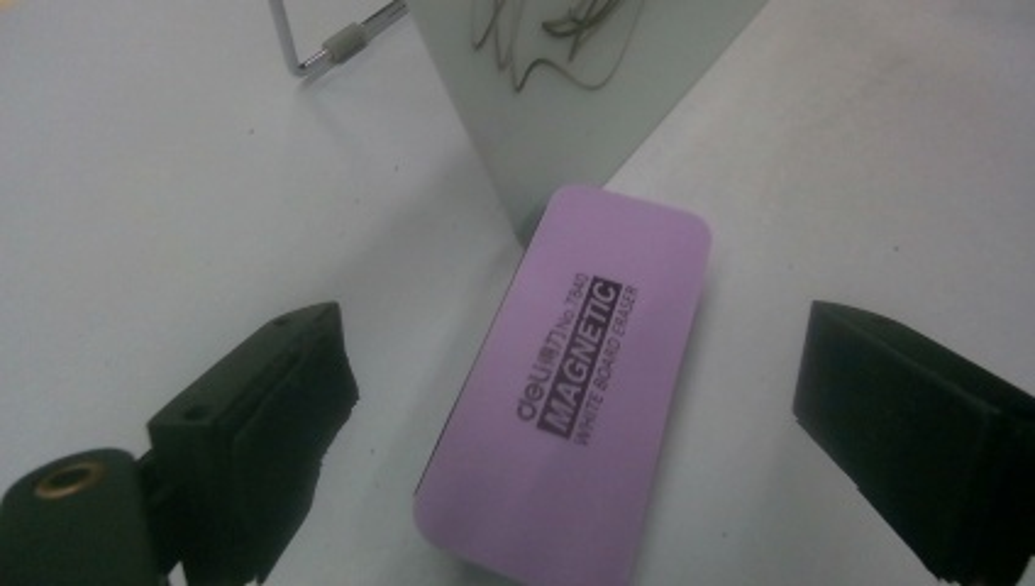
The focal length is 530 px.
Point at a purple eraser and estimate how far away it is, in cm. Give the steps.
Position in the image: (533, 491)
Edge pixels: (475, 365), (664, 411)
Apparent size = √((664 − 475)² + (411 − 365)²) = 195 px
True size ≈ 4.9 cm
Distance = focal length × true size / apparent size = 530 × 4.9 / 195 = 13.3 cm
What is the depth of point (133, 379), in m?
0.170
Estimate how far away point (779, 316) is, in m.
0.173
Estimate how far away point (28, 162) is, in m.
0.218
